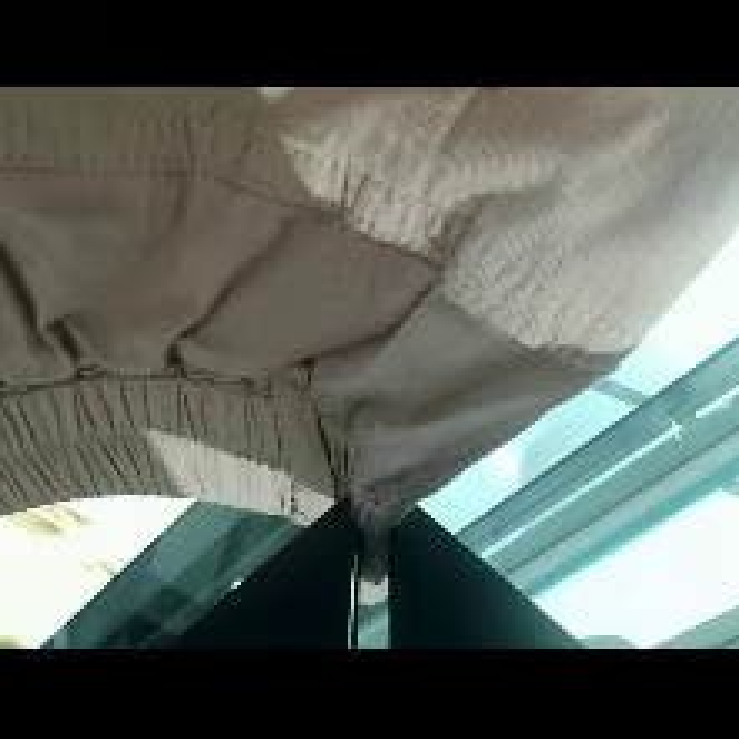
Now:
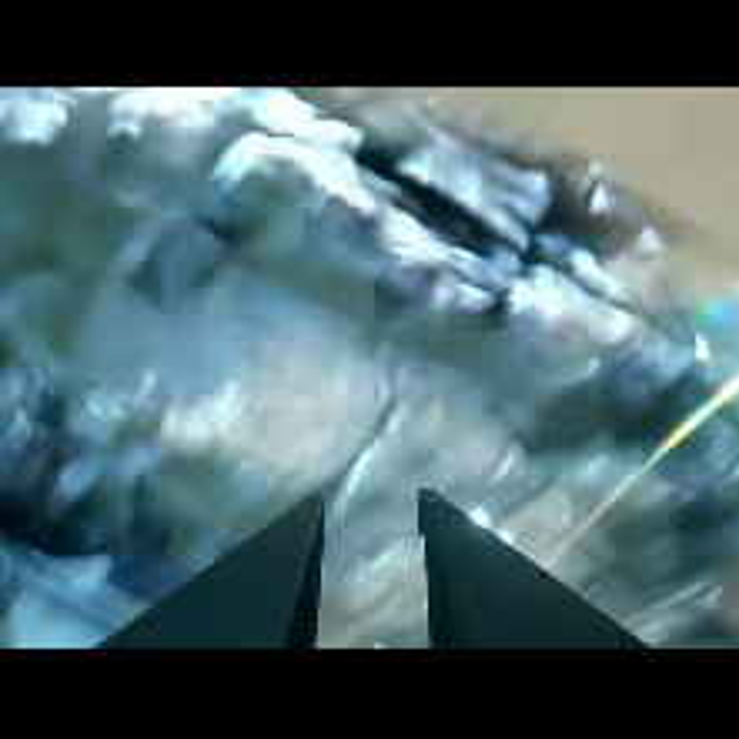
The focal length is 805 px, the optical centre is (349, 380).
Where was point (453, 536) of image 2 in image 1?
on the gripper
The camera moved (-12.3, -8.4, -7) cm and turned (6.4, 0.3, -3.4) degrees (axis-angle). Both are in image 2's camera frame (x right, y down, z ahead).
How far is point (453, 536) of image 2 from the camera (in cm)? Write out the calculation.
In image 1: it moves with the camera, so can't triangulate
Depth by eye ≈ 13.8 cm
